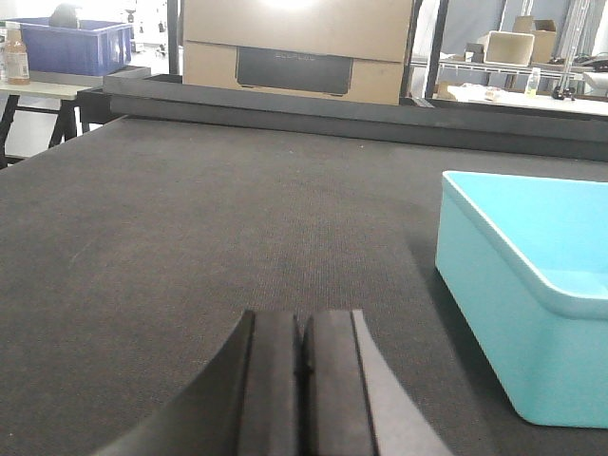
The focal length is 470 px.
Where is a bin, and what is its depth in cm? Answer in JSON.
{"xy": [518, 286], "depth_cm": 30.5}
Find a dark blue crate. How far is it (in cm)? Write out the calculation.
Location: (71, 45)
Opposite edges: (68, 73), (71, 28)
Apparent span = √((71 − 68)² + (73 − 28)²) = 45 px
True span ≈ 14.4 cm
Distance = focal length × true span ÷ apparent span = 470 × 14.4 ÷ 45 = 150.4 cm
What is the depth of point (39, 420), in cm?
27.6
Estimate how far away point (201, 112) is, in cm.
100.2
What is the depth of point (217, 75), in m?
1.011
